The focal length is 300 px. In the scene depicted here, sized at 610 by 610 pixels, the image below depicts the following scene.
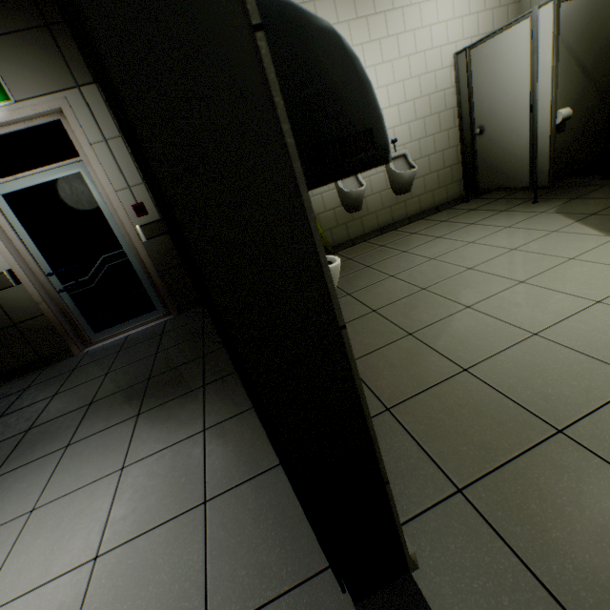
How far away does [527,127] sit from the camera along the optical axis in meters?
3.57

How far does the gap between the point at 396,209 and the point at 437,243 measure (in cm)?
123

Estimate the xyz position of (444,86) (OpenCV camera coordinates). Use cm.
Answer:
(193, -302, 421)

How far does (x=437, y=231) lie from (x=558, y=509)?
352 cm

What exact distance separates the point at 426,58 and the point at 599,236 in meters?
3.16

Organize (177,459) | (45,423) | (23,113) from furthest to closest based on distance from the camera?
(23,113), (45,423), (177,459)

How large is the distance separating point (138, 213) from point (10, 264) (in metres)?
1.44

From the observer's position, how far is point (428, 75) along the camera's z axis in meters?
4.10

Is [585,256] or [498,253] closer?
[585,256]

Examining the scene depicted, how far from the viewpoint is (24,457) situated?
2191 mm

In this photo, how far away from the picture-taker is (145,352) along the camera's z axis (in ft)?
10.7

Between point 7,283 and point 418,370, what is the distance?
4307mm

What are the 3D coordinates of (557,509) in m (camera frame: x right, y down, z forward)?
(0.85, 0.69, 1.02)

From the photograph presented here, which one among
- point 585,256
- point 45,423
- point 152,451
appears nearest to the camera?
point 152,451

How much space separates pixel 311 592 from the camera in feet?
3.35

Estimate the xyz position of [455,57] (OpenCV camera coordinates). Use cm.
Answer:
(200, -329, 406)

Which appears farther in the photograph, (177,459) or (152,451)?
(152,451)

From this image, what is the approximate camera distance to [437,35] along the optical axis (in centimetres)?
398

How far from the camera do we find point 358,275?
11.2 ft

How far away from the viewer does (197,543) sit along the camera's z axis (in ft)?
4.19

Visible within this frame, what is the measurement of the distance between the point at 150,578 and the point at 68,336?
3.49 meters

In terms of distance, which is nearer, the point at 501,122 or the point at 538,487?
the point at 538,487

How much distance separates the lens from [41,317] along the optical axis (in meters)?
3.62
